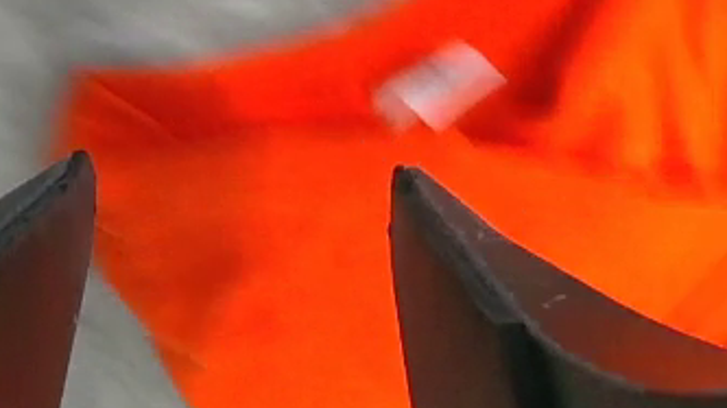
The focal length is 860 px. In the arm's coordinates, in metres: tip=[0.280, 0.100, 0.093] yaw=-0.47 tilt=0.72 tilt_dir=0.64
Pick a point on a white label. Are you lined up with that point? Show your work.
White label: pixel (455, 79)
Where the gripper would land if it went straight down: (139, 73)
Gap right in the picture ≈ 0.091 m
Gap up in the picture ≈ -0.007 m
Picture right, in the arm's axes = (cos(yaw), sin(yaw)) = (cos(-0.47), sin(-0.47)) = (0.892, -0.453)
Picture up, in the arm's axes = (-sin(yaw), cos(yaw)) = (0.453, 0.892)
Move = gap right × picture right + gap up × picture up = 0.091 × (0.892, -0.453) + (-0.007) × (0.453, 0.892) = (0.078, -0.047) m
Target = tip + move = (0.280, 0.100) + (0.078, -0.047) = (0.358, 0.053) m
Distance to move = √(0.078² + (-0.047)²) = 0.091 m
Lined up (within 0.02 m)? 0.091 ≥ 0.02, so no
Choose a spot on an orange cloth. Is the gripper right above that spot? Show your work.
Orange cloth: pixel (629, 3)
Where the gripper would land if it went straight down: (139, 73)
Gap right in the picture ≈ 0.146 m
Gap up in the picture ≈ 0.015 m
Picture right, in the arm's axes = (cos(yaw), sin(yaw)) = (cos(-0.47), sin(-0.47)) = (0.892, -0.453)
Picture up, in the arm's axes = (-sin(yaw), cos(yaw)) = (0.453, 0.892)
Move = gap right × picture right + gap up × picture up = 0.146 × (0.892, -0.453) + 0.015 × (0.453, 0.892) = (0.137, -0.053) m
Target = tip + move = (0.280, 0.100) + (0.137, -0.053) = (0.417, 0.047) m
Distance to move = √(0.137² + (-0.053)²) = 0.147 m
Lined up (within 0.02 m)? 0.147 ≥ 0.02, so no
